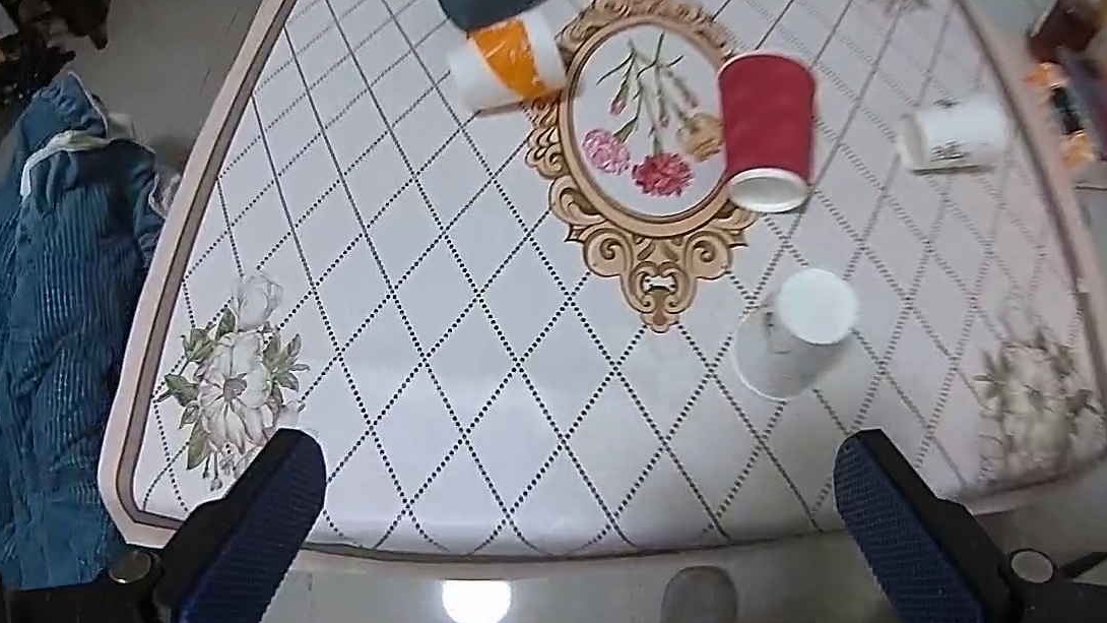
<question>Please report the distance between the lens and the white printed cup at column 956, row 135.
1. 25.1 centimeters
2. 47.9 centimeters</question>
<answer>2.</answer>
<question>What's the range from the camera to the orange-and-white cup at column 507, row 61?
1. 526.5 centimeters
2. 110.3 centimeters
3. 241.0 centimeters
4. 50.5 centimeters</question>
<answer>4.</answer>
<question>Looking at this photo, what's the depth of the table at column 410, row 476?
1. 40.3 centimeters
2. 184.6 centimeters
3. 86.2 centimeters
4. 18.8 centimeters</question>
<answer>1.</answer>
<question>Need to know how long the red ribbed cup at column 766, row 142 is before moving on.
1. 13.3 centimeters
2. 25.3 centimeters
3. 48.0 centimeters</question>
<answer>1.</answer>
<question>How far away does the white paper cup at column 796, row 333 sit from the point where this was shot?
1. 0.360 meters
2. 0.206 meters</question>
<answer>1.</answer>
